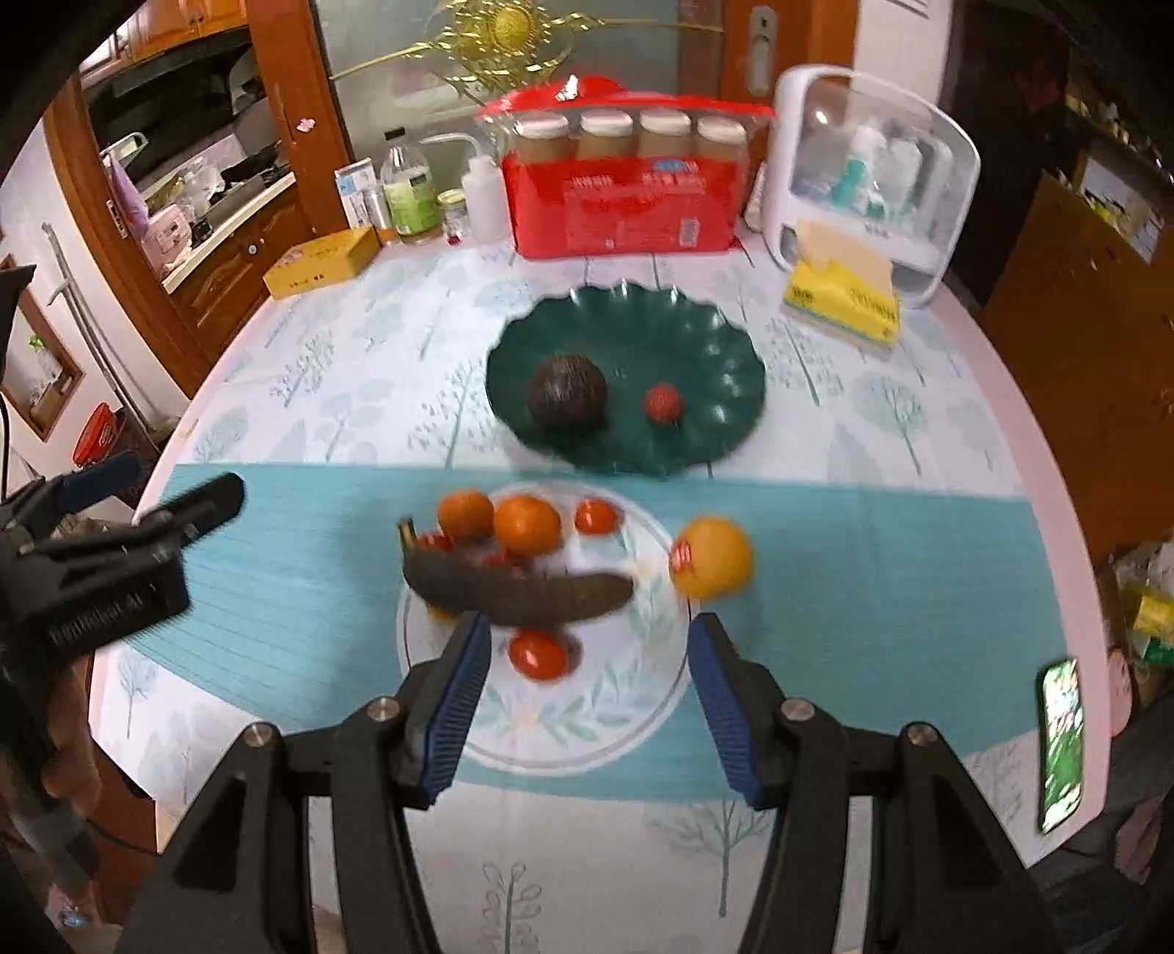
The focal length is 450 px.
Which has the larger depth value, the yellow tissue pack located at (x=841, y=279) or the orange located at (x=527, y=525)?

The yellow tissue pack.

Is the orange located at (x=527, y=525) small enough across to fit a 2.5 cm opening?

No.

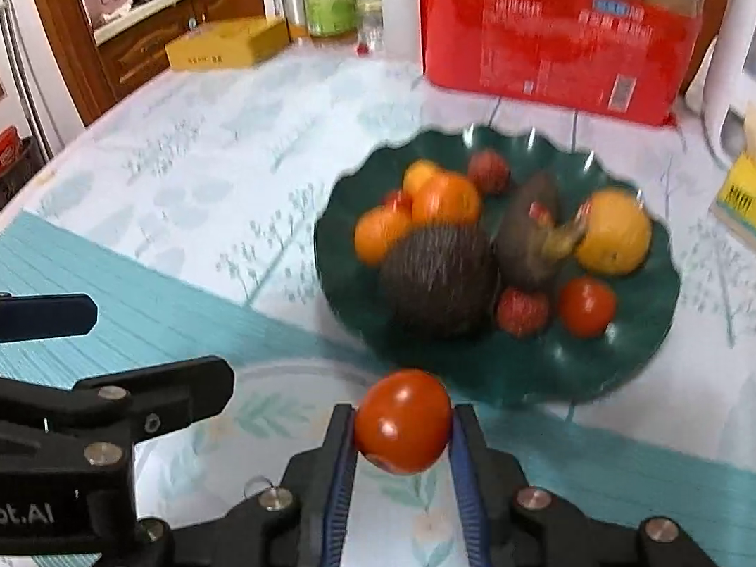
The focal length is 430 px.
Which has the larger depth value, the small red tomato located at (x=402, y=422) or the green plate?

The green plate.

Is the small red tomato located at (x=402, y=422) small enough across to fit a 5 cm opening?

Yes.

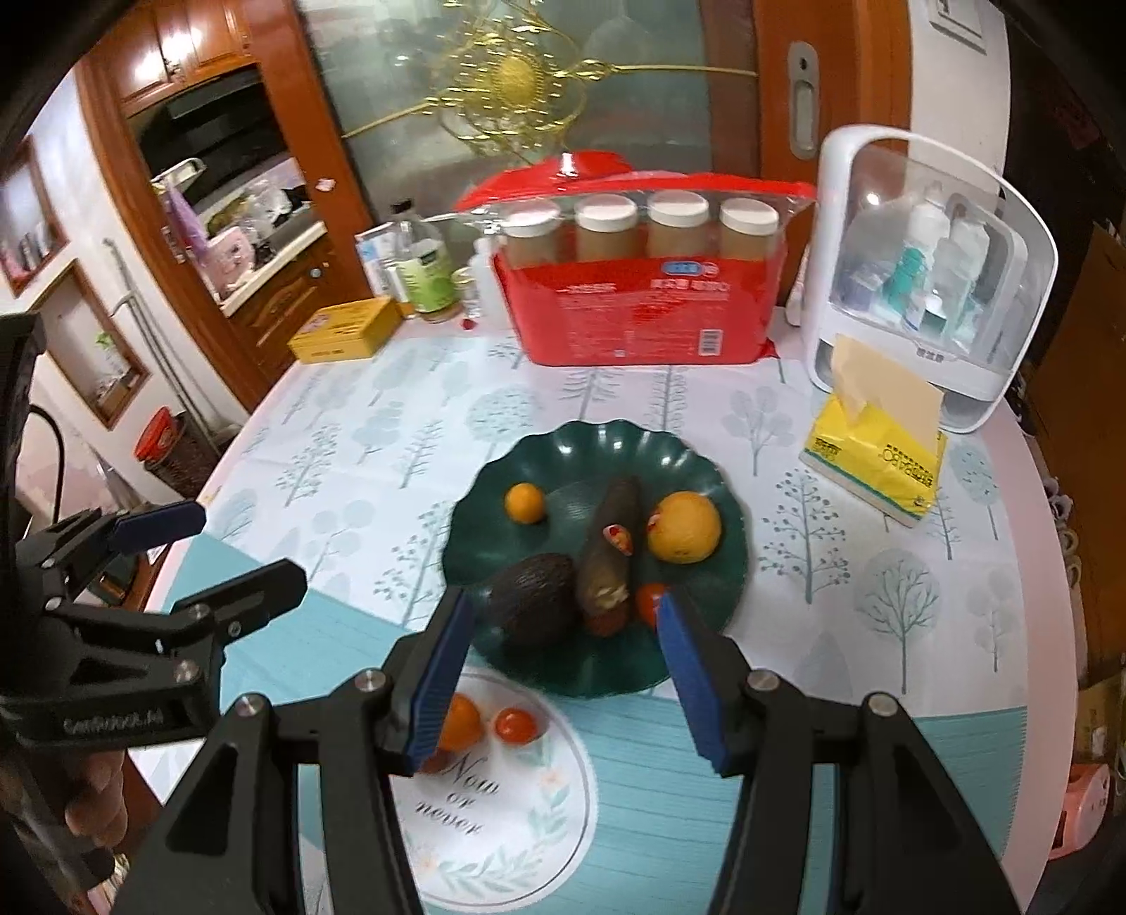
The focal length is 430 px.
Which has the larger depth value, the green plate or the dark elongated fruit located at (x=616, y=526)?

The green plate.

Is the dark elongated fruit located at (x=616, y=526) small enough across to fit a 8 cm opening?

Yes.

